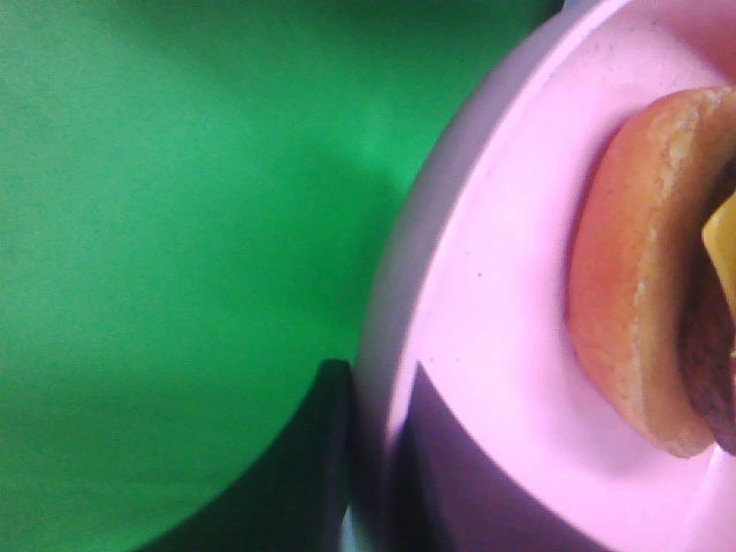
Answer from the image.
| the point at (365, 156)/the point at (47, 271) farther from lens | point at (365, 156) |
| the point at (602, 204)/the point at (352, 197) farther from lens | point at (352, 197) |
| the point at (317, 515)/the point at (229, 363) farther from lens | point at (229, 363) |
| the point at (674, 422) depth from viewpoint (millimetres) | 158 |
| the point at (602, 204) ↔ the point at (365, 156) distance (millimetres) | 160 |
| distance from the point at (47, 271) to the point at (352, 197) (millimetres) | 145 |
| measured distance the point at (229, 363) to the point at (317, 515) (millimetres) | 214 |
